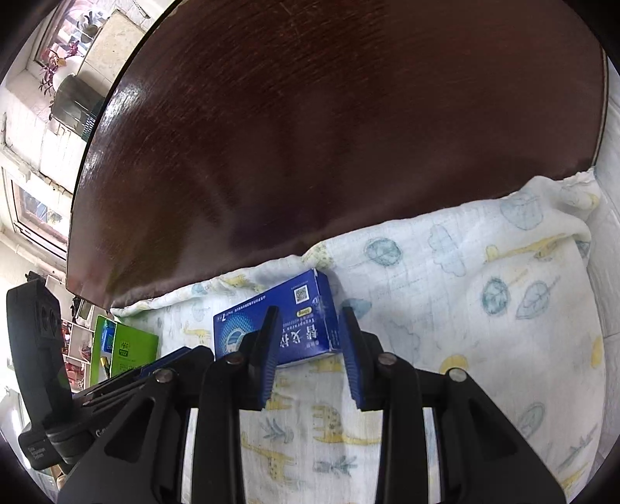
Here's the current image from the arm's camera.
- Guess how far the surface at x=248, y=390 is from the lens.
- Roughly 6 cm from the viewpoint.
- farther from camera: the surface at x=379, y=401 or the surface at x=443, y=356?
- The surface at x=443, y=356, it's more distant.
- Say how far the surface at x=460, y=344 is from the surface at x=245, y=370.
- Close to 12 cm.
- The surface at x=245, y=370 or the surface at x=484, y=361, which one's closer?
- The surface at x=245, y=370 is closer.
